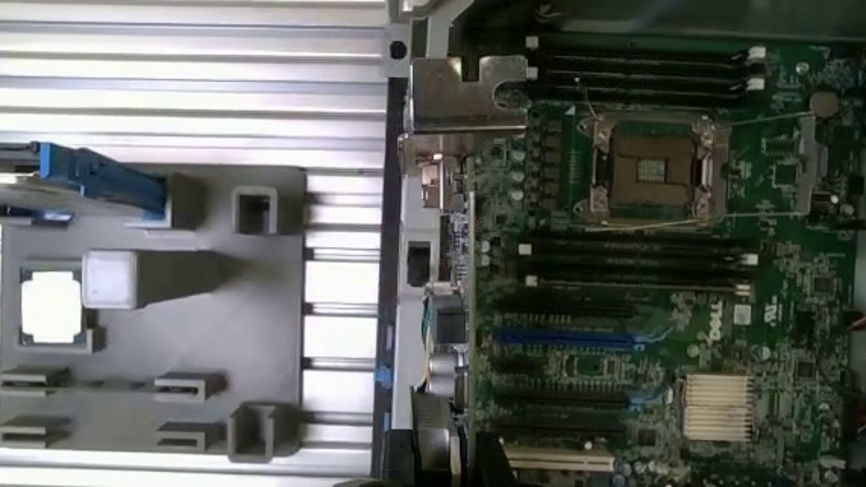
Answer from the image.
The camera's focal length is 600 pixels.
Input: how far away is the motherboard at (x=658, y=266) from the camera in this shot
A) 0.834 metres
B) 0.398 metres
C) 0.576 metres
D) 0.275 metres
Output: B)
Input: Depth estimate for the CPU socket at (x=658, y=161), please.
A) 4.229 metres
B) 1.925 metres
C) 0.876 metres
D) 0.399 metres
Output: D)
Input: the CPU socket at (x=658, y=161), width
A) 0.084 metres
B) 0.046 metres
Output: A)
